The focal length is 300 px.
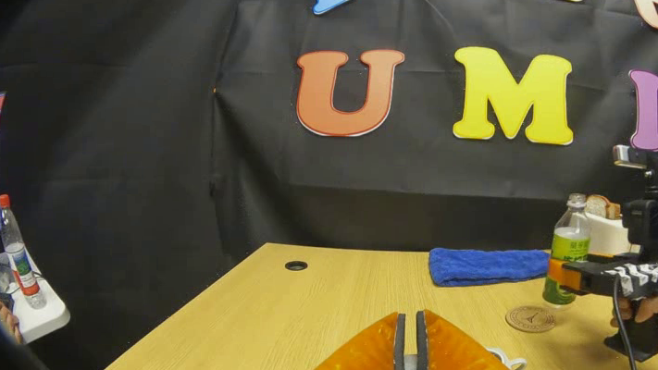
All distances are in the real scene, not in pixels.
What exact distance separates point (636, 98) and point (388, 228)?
880 mm

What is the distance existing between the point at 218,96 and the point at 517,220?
3.159ft

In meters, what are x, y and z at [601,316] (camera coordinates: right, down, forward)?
(0.443, 0.262, 0.292)

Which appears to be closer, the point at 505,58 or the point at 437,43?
the point at 505,58

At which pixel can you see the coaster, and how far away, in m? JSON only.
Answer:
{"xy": [531, 317], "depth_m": 0.354}

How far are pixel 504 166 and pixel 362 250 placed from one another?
0.456m

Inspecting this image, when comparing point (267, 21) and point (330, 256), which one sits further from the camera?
point (267, 21)

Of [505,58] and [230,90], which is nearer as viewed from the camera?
[505,58]

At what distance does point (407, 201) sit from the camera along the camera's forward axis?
28.66 inches

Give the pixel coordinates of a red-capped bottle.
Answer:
[14, 249]

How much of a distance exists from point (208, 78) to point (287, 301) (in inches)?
29.81

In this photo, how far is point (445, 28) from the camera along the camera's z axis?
2.276ft

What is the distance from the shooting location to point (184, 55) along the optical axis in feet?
2.398

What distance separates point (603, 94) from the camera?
0.527 m

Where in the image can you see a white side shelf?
(43, 314)

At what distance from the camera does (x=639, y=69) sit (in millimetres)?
444

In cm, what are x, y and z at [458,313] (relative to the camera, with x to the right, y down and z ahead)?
(20.6, 24.8, 42.0)

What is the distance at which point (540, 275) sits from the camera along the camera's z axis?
1.620 ft

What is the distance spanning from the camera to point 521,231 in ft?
2.087

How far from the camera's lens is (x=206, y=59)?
2.646 ft
